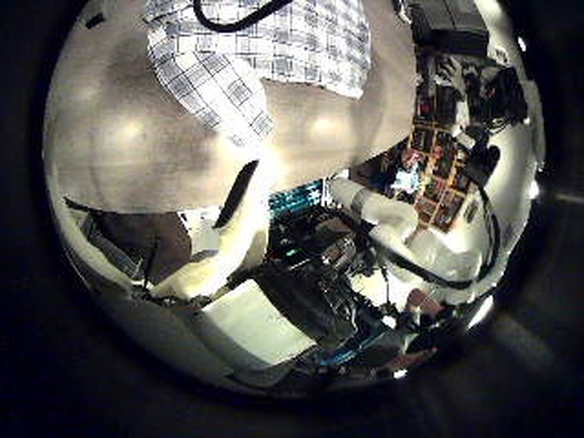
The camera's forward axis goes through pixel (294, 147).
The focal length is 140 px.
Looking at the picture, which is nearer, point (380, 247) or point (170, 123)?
point (170, 123)

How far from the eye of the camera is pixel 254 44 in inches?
7.15

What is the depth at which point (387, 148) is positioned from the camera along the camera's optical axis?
1.738 ft

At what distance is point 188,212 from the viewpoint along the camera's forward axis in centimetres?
26.9

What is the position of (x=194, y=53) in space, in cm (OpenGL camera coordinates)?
(-14.4, 13.5, -14.4)

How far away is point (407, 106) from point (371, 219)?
0.611m

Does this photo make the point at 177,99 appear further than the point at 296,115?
No

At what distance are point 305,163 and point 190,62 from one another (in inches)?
11.45

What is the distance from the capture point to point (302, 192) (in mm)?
461

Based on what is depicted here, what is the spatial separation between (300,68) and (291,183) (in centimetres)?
24.1

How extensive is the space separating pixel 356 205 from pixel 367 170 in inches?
73.82

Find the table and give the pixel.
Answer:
[165,146]

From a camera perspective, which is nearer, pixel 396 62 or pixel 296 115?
pixel 296 115

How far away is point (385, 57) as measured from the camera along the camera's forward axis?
39.2 centimetres

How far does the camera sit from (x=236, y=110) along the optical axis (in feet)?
0.638

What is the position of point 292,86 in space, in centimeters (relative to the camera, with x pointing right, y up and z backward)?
(-0.3, 11.9, -25.5)

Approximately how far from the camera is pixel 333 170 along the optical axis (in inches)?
14.69

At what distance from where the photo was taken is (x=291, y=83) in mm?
252
